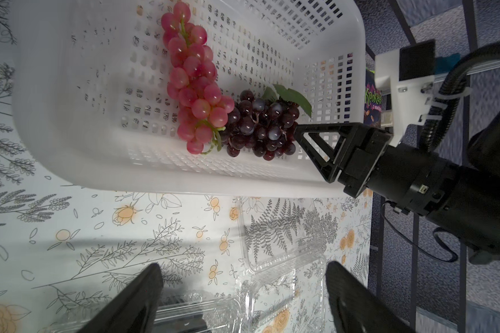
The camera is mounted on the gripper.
### Tell me whether the white basket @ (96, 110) is above or below the gripper axis in the wrist view, and how far. I need it in mm. Roughly is fine. Leave out the unit. Count down as positive.
-47

### What is the separation between the fingertips and the green leaf @ (290, 96)? I need it in mm. Roughly is fine. Leave out the unit.
229

### Left/right offset of the white basket with respect to the end effector? I need it in mm. Roughly is fine. Leave out the unit. Use signs: + is right.
-138

